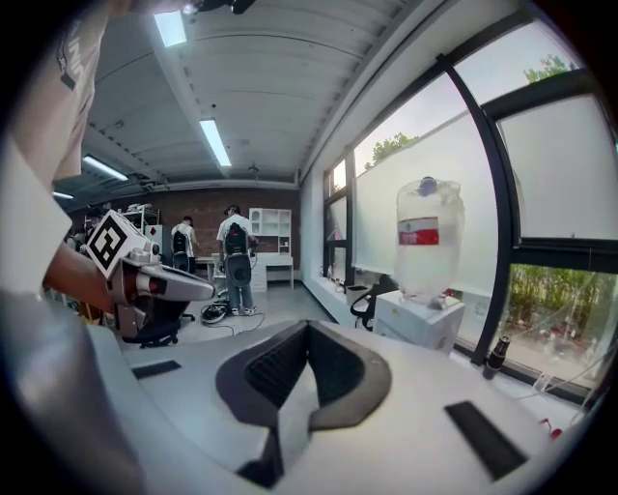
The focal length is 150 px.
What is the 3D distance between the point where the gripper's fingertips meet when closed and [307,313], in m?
2.296

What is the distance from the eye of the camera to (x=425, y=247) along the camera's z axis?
0.438 meters

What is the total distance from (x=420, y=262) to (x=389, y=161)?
4.555 ft

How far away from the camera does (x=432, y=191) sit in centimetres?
42.2

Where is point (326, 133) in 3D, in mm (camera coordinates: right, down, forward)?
(243, -1737, 1868)

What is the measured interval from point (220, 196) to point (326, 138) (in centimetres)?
296.2

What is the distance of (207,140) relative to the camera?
1704 millimetres

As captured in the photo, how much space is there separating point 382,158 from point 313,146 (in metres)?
1.482

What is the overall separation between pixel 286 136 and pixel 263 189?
170.1cm

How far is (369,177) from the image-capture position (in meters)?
1.682

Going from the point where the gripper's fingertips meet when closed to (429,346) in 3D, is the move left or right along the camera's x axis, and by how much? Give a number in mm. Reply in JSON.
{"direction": "right", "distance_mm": 416}

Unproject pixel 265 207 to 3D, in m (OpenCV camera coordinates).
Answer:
(-1.186, -1.086, 3.631)

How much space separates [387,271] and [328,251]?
1.540 metres

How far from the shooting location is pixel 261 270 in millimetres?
3140

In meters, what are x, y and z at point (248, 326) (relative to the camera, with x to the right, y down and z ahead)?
(-0.818, 1.016, 1.717)

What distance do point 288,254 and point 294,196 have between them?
62.25 inches

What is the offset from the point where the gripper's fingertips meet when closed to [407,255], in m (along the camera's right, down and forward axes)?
(0.379, -0.028, 0.393)

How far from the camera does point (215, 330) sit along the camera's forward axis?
152.8 cm

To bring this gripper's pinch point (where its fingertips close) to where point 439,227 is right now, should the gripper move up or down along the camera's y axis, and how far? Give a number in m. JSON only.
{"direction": "up", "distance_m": 0.128}

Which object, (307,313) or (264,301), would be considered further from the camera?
(264,301)

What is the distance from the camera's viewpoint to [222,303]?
2021mm

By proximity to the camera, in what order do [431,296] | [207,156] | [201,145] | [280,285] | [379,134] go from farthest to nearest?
1. [280,285]
2. [207,156]
3. [201,145]
4. [379,134]
5. [431,296]

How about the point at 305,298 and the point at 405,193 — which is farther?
the point at 305,298

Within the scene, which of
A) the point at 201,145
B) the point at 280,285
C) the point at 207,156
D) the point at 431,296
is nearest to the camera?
the point at 431,296

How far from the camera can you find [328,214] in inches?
114.66

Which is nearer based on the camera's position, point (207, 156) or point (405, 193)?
point (405, 193)

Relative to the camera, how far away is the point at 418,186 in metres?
0.449
